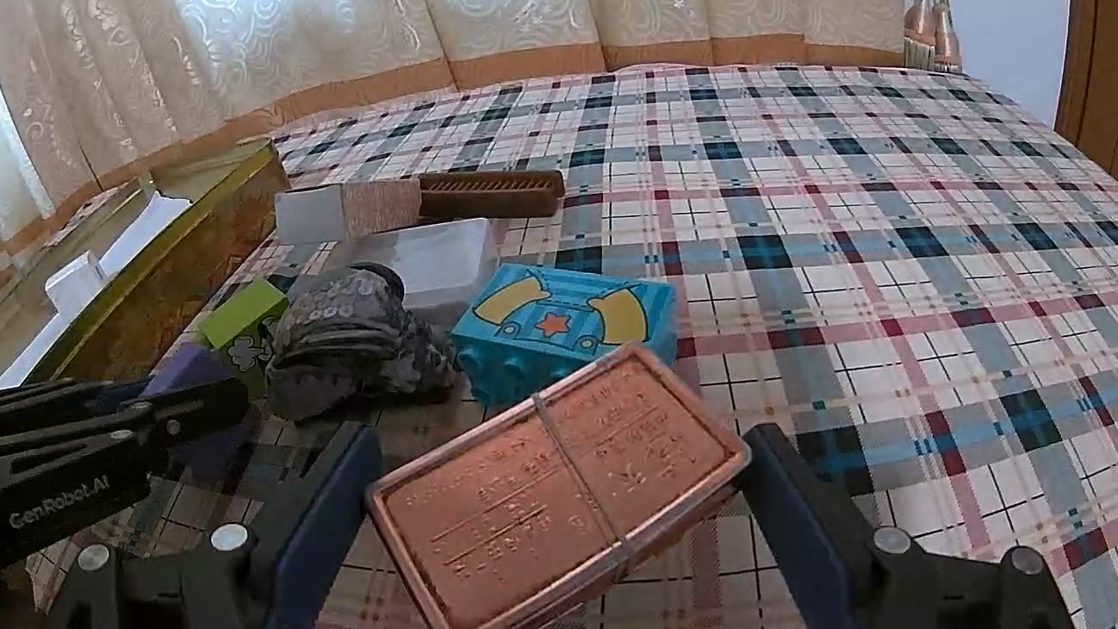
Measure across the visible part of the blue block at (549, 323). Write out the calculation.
Physical span ~ 7.0 cm
Endpoints: (456, 346), (674, 293)
Span in pixels = sqrt((674 - 456)**2 + (346 - 293)**2) = 224 px
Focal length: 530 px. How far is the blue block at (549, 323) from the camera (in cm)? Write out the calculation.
Distance from the camera = focal length * physical span / span in pixels = 530 * 7.0 / 224 = 16.6 cm
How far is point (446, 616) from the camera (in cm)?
8.0
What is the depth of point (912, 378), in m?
0.153
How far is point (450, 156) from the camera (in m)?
0.364
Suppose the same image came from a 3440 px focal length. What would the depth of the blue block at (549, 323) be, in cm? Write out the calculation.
Distance from the camera = focal length * physical span / span in pixels = 3440 * 7.0 / 224 = 107.5 cm
